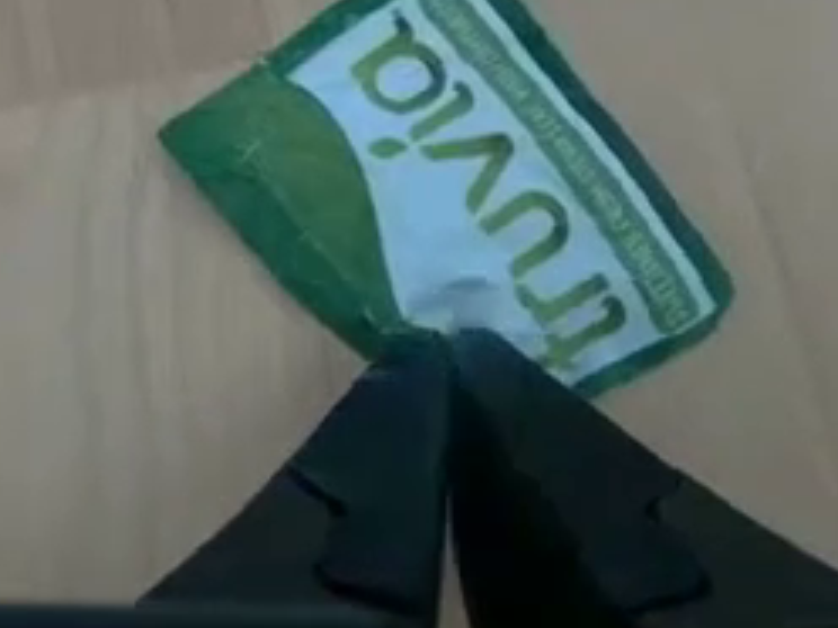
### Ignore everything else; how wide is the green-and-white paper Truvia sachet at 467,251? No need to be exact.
The real-world width of the green-and-white paper Truvia sachet at 467,251 is close to 4 centimetres.

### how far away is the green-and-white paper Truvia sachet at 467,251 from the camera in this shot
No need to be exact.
Along the camera's viewing axis, the green-and-white paper Truvia sachet at 467,251 is 10 centimetres out.

